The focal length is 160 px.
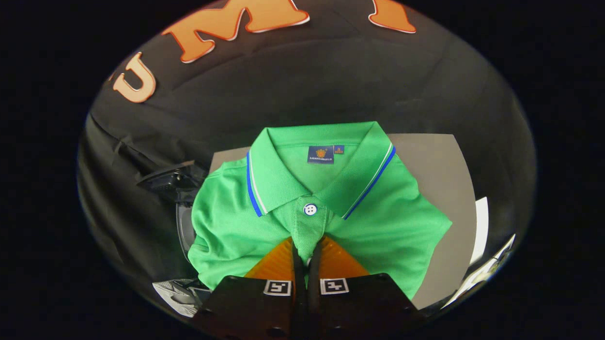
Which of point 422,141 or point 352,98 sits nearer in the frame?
point 422,141

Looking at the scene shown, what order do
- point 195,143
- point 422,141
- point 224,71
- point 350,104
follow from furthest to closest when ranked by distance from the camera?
1. point 195,143
2. point 350,104
3. point 224,71
4. point 422,141

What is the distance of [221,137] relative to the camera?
0.75 metres

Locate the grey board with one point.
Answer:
(438,189)

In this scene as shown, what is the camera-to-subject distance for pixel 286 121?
675mm

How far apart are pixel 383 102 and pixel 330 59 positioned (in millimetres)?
316

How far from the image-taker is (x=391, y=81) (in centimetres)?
42.6

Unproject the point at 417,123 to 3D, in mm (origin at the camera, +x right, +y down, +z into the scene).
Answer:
(617, -296, 630)

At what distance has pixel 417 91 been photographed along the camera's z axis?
43.3 cm

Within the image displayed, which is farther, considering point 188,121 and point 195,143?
point 195,143

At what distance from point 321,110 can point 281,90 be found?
20.4 cm

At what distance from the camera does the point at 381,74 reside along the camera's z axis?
403 mm

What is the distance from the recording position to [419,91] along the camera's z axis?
43.0cm

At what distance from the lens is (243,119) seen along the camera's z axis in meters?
0.64

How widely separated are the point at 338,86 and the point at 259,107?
32.7 centimetres

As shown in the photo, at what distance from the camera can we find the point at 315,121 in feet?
2.23

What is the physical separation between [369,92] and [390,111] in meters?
0.17

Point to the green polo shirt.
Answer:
(302, 209)

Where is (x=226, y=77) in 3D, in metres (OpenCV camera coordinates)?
(-0.272, -0.379, 0.408)
